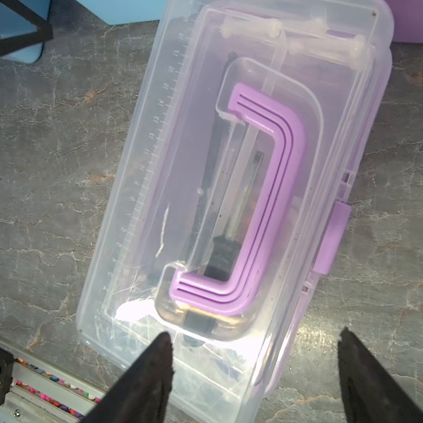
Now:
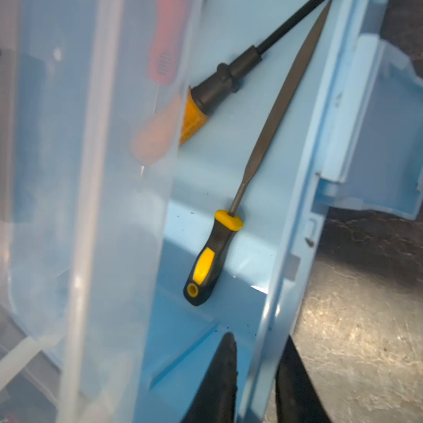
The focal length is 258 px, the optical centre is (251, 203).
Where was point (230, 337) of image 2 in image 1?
moved
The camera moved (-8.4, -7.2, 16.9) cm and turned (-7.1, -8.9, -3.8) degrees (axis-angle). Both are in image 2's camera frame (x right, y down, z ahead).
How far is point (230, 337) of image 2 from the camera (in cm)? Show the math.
Match in image 1: it moved, so can't triangulate
Depth: about 9.2 cm
